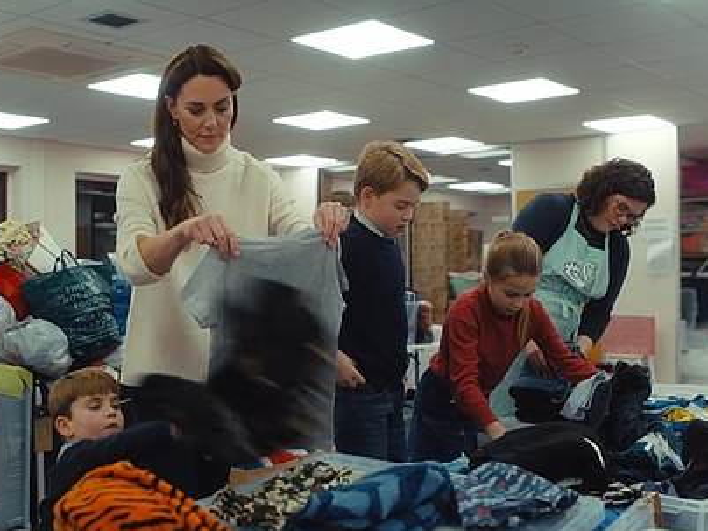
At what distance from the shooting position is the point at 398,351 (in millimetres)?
1799

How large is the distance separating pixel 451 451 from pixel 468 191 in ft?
37.5

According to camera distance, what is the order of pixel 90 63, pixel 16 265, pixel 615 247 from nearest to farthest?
pixel 615 247
pixel 16 265
pixel 90 63

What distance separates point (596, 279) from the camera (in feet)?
7.10

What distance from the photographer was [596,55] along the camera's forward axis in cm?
511

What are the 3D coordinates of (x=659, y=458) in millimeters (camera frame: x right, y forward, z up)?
(540, 1636, -341)

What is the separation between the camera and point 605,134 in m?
7.80

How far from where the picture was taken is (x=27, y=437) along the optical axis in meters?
2.64

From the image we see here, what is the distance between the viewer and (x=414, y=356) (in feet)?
15.3

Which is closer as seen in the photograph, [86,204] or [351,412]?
[351,412]

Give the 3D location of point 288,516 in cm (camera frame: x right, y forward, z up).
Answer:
(-8, 111, -31)

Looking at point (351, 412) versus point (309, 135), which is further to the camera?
point (309, 135)

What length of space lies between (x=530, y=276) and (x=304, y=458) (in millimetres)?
692

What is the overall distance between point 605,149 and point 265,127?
291 cm

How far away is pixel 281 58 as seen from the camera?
16.5 feet

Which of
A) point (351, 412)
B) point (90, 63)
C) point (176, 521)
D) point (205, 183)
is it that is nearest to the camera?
point (176, 521)

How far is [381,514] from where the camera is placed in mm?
1056

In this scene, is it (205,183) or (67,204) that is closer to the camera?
(205,183)

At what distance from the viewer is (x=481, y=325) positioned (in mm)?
1922

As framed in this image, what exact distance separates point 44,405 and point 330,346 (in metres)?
1.64

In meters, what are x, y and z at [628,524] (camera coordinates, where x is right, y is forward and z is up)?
(0.39, 1.32, -0.37)

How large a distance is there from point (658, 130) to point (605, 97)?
144 cm

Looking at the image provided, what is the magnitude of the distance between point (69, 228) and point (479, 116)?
4.01 meters
